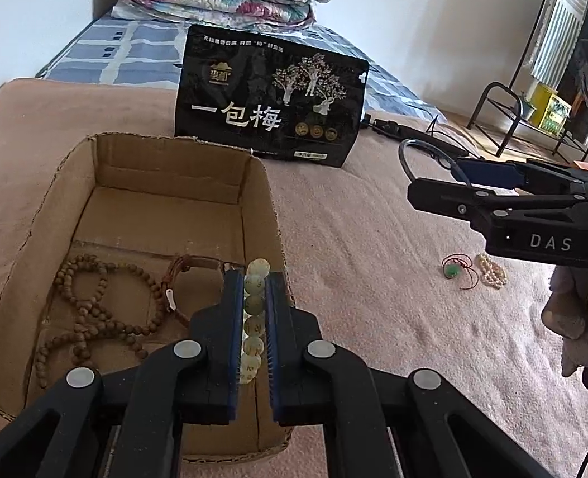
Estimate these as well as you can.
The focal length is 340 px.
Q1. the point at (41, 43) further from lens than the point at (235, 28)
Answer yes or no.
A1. No.

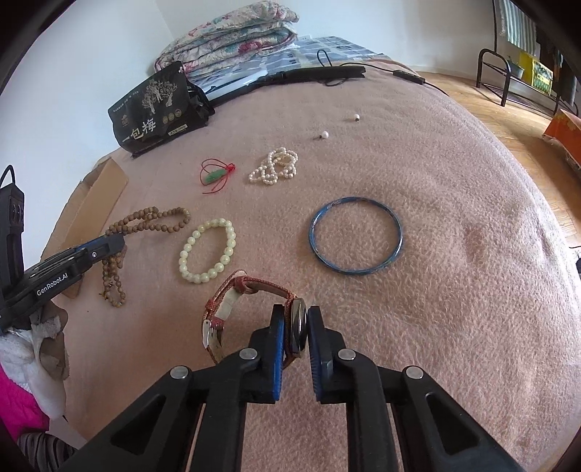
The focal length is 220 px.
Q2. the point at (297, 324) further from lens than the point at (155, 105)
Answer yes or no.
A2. No.

